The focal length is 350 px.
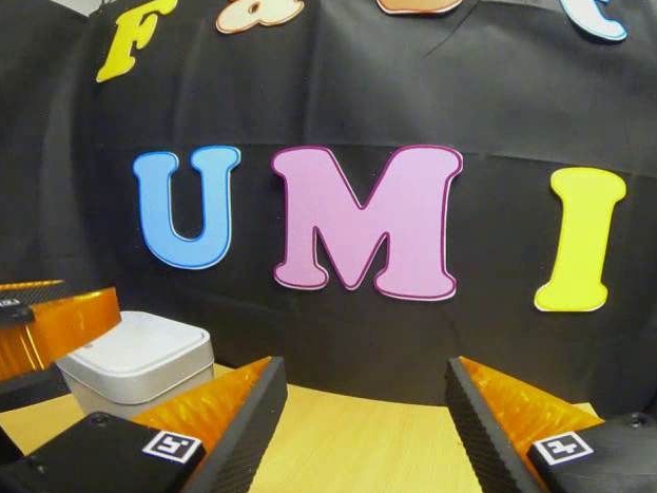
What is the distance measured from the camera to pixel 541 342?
1.881ft

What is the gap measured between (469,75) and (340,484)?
893mm

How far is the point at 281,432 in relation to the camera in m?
0.604

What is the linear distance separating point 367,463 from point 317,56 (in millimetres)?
933

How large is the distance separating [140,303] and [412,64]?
3.127 feet

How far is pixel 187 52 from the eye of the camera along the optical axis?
0.666 m

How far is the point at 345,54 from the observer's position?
59.6cm

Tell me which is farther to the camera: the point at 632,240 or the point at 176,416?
the point at 632,240

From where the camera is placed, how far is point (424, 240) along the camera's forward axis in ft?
1.955

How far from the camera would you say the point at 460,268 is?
590 millimetres

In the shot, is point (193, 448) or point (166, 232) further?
point (166, 232)

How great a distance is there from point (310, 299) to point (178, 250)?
1.147 ft

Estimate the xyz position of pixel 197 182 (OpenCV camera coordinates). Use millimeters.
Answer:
(-302, -162, 718)

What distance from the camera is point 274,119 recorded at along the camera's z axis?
0.655 m

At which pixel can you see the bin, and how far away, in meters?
(136, 359), 0.360 meters

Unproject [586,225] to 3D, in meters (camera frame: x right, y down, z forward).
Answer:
(0.490, -0.040, 0.503)

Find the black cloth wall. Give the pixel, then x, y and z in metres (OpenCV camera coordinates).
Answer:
[416, 82], at (0.164, -0.359, 0.565)

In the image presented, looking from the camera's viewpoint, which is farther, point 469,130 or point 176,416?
point 469,130

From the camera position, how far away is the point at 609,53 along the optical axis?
425mm
